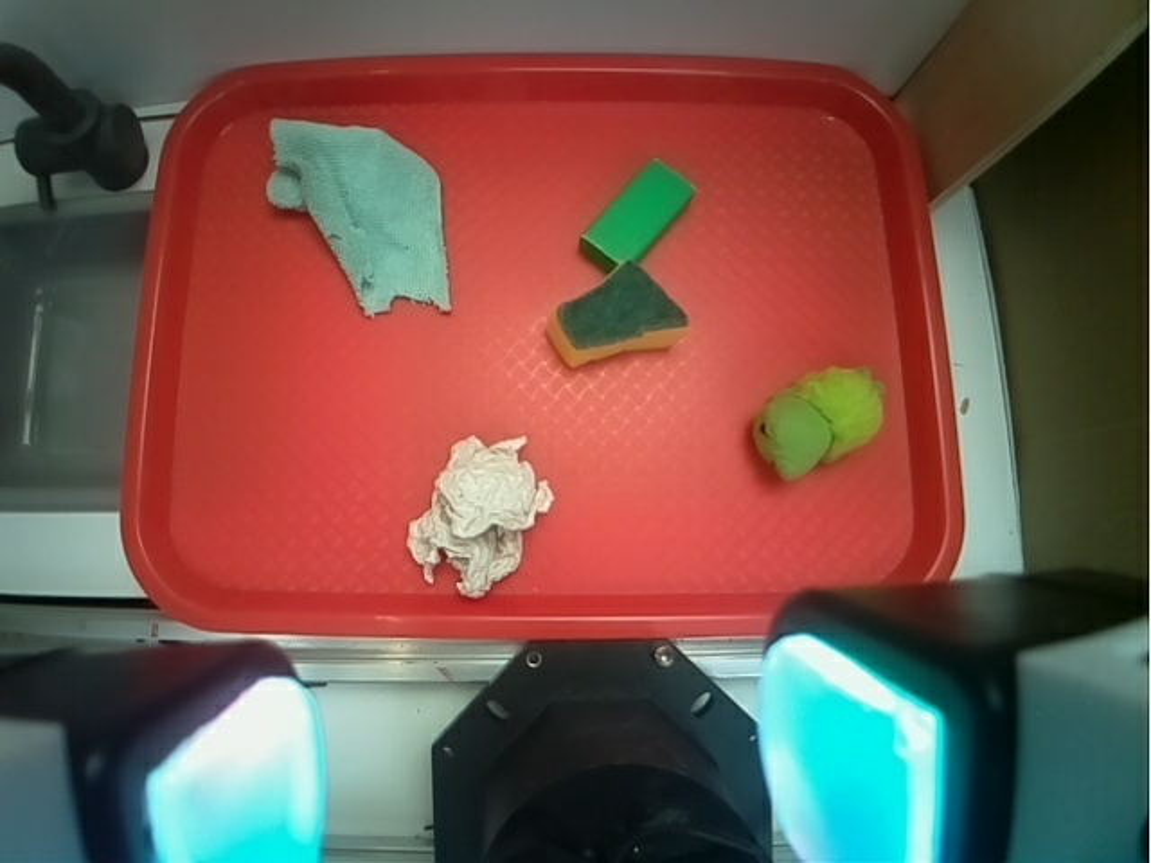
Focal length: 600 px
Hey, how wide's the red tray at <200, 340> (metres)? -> My estimate is 0.413 metres.
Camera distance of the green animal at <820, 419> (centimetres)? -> 28.2 centimetres.
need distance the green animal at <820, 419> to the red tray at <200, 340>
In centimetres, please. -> I get 31.4 centimetres.
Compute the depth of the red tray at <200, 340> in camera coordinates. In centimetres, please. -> It's roughly 30.0 centimetres from the lens.
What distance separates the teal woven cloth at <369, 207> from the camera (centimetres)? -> Looks like 30.5 centimetres.
